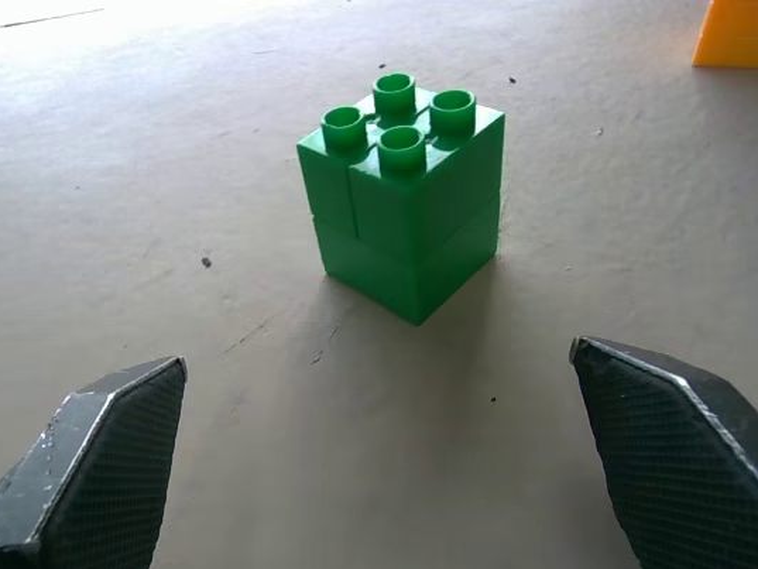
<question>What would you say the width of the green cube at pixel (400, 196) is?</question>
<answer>Approximately 4.7 centimetres</answer>
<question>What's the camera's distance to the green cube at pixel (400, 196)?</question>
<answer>Approximately 11.3 centimetres</answer>
